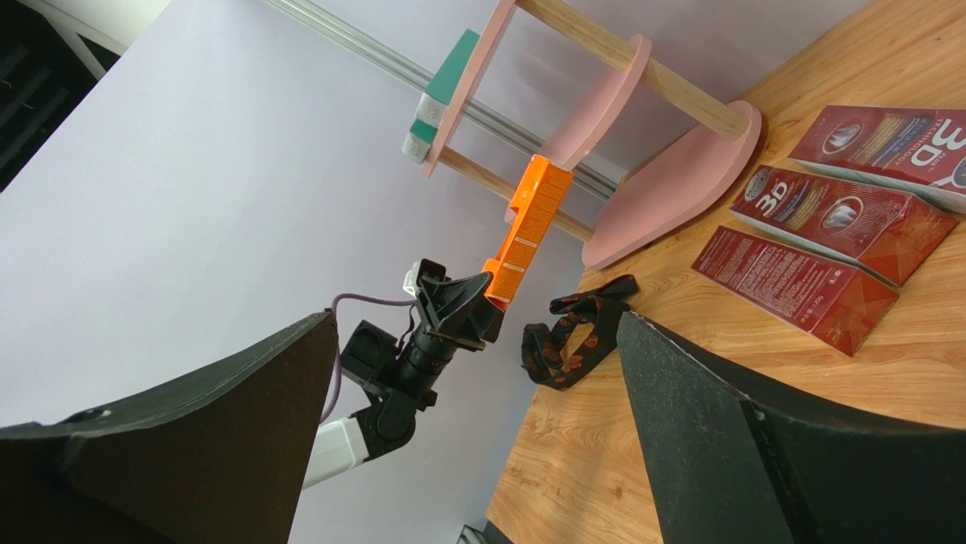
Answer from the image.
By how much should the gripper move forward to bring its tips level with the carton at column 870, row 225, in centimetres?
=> 16.4
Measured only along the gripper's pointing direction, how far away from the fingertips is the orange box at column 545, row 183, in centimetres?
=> 29.8
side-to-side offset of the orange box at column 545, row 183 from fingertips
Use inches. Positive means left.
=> -2.7
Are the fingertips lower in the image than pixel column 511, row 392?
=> no
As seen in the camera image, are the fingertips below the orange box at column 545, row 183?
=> yes
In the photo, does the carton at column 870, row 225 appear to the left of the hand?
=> no
